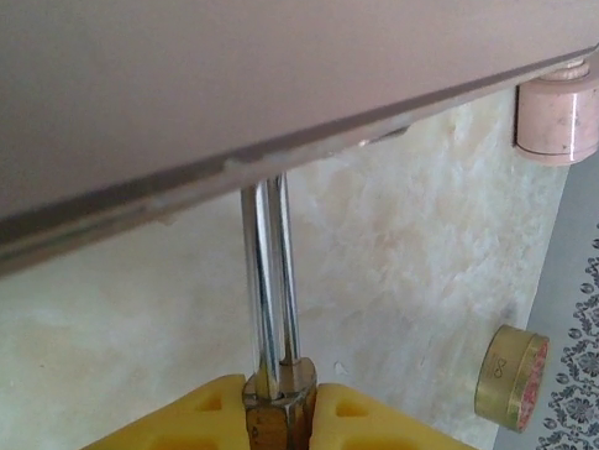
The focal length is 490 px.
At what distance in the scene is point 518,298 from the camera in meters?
0.525

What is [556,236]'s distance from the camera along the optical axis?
662 millimetres

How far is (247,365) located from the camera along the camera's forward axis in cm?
18.3

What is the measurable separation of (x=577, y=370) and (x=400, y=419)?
65.4 centimetres

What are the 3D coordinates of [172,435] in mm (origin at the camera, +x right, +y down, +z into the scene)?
(-19, 31, 70)

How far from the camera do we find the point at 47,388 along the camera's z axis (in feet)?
0.395

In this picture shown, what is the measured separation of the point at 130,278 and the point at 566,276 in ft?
2.131

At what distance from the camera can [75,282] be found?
12.1cm

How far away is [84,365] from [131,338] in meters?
0.015

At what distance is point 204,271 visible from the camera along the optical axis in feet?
0.512

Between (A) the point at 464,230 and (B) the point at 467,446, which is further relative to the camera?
(A) the point at 464,230

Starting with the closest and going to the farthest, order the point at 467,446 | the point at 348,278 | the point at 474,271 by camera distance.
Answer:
the point at 467,446
the point at 348,278
the point at 474,271

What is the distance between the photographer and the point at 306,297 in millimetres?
206

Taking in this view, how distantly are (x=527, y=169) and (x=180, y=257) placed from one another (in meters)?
0.391

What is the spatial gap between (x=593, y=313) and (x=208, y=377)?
0.610m

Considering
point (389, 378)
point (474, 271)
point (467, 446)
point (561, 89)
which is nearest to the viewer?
point (467, 446)

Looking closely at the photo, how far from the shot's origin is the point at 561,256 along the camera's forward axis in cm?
65.4

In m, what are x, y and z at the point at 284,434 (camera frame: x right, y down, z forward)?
(-0.002, 0.033, 0.075)

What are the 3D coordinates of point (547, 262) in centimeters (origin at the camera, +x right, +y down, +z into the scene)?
(33.2, 5.1, 66.1)

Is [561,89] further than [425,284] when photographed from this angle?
Yes

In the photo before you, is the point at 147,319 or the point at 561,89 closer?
the point at 147,319

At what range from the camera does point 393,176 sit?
0.804 ft

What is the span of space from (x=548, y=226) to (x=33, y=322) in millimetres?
583
